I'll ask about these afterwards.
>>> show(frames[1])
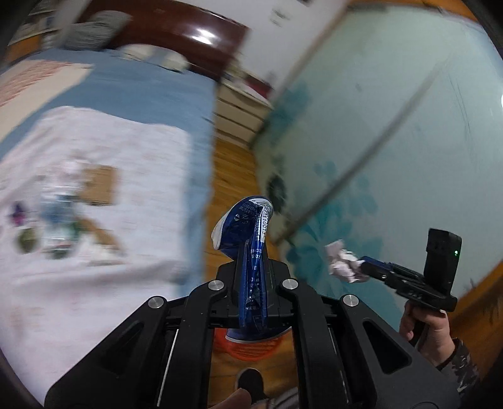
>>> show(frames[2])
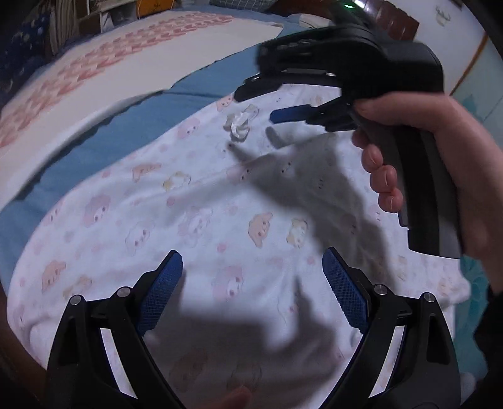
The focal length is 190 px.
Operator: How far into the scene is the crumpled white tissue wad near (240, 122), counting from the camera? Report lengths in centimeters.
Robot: 23.4 centimeters
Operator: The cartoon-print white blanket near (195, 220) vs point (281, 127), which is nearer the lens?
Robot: The cartoon-print white blanket near (195, 220)
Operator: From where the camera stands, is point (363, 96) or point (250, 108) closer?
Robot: Point (363, 96)
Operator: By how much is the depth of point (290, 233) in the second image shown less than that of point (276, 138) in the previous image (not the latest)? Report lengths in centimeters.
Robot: 134.9 centimeters
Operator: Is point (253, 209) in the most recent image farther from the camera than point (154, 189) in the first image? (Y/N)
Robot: N
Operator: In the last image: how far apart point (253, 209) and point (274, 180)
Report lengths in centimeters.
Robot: 4.2 centimeters
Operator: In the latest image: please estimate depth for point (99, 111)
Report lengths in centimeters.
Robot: 18.9 centimeters
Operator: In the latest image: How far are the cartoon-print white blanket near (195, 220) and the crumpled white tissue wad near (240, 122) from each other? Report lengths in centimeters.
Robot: 14.0 centimeters
